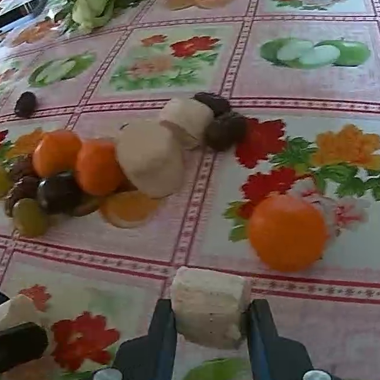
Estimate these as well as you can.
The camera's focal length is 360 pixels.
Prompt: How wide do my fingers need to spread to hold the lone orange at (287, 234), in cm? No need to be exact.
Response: 4cm

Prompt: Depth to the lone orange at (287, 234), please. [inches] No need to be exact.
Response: 6in

